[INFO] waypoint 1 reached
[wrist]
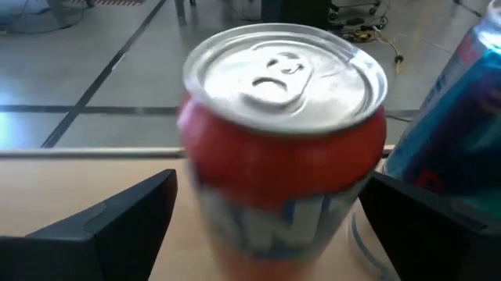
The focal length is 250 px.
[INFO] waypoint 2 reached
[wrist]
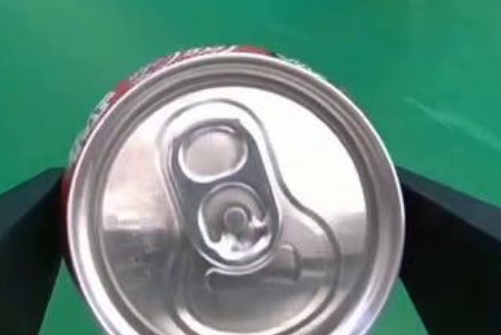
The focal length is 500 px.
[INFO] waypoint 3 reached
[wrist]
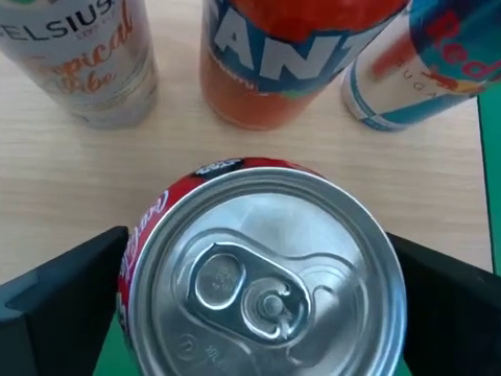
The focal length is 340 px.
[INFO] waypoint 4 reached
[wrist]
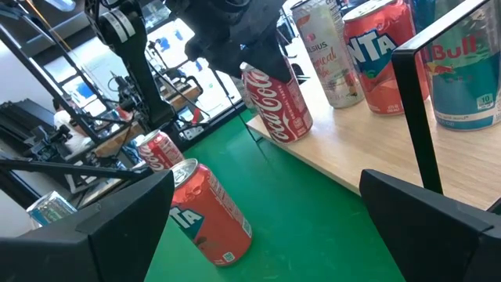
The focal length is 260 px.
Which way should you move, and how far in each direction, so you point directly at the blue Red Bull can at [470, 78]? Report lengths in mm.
Right 166 millimeters, up 32 millimeters.
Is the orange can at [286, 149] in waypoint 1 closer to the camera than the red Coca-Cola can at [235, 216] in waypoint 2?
Yes.
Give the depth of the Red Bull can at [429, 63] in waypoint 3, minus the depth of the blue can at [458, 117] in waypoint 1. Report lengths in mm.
58 millimeters.
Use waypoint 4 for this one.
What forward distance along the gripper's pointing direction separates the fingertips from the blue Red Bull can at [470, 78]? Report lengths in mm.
109 millimeters.
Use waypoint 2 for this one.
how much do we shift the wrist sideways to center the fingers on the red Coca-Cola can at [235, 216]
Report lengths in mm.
Left 2 millimeters.
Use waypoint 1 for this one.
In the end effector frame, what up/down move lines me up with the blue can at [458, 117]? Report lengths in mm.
Up 35 millimeters.
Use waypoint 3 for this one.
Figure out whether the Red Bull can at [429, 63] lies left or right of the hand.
Right.
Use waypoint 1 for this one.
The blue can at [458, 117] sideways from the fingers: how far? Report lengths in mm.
Right 55 millimeters.
